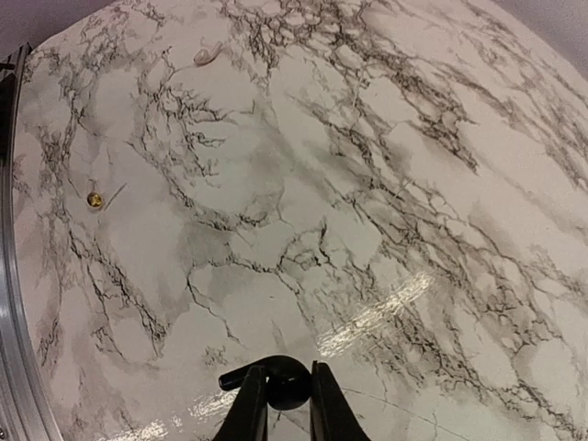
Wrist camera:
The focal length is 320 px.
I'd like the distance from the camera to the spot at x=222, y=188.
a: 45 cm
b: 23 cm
b
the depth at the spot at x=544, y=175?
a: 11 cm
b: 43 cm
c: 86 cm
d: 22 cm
d
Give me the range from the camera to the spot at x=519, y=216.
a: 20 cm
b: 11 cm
a
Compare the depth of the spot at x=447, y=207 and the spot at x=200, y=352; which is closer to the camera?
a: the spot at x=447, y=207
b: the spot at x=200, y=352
b
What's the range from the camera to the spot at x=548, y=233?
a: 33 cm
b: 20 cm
b
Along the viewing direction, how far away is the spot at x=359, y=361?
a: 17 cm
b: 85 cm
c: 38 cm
a
